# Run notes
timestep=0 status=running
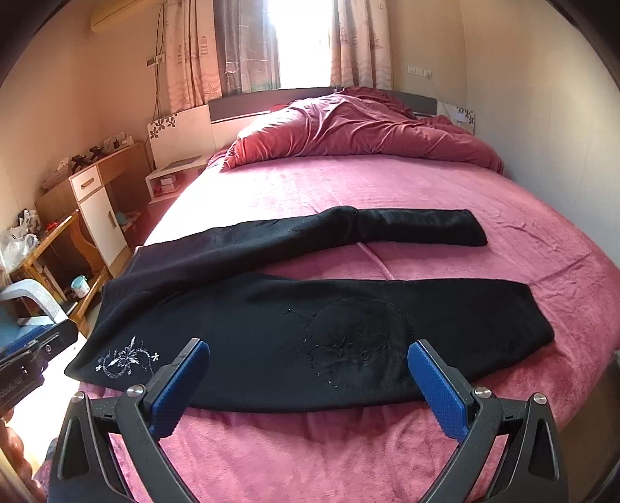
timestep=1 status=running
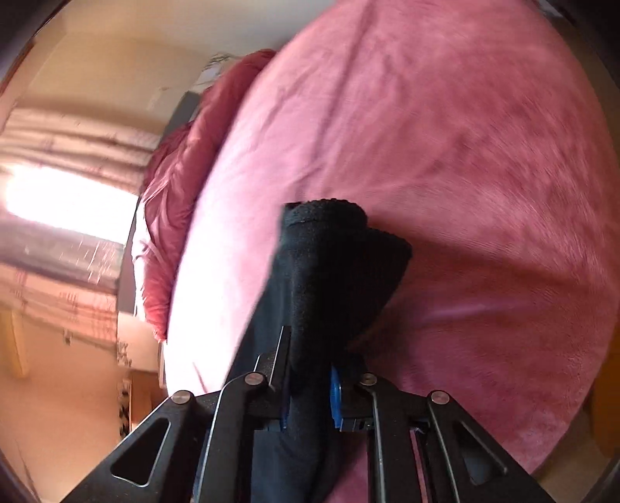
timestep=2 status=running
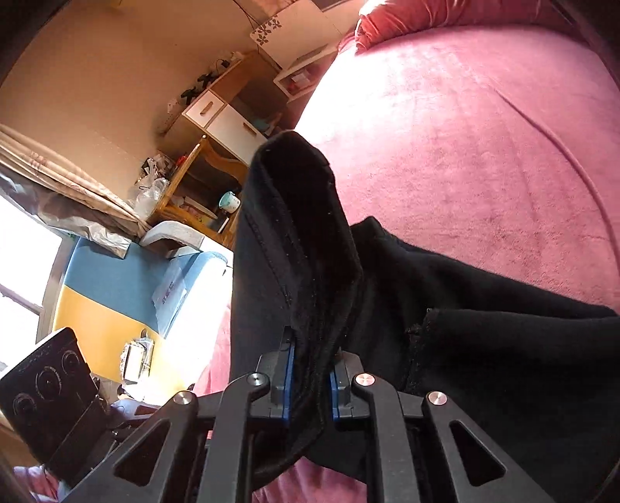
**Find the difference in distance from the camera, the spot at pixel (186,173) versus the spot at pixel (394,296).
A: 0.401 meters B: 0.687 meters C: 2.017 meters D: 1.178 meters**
D

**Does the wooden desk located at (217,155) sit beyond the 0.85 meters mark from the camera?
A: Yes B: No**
A

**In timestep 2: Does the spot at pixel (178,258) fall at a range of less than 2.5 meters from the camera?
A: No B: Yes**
B

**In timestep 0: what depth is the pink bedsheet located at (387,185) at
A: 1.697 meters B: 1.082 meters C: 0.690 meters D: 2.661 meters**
C

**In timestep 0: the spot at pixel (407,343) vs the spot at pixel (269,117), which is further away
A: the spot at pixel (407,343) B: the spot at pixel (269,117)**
B

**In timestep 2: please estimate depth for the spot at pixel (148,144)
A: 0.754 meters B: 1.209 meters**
B

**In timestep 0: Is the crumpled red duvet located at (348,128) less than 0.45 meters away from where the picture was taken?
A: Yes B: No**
B

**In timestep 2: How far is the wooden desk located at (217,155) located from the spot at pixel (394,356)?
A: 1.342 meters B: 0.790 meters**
A

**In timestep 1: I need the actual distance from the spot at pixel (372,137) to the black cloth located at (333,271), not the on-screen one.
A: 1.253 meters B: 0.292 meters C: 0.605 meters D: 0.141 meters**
D

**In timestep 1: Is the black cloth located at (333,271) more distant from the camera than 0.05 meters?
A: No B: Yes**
B

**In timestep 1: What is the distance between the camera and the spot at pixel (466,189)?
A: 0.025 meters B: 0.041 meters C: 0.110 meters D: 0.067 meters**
C

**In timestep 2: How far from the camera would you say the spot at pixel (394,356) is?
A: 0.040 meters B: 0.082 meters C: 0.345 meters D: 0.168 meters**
D

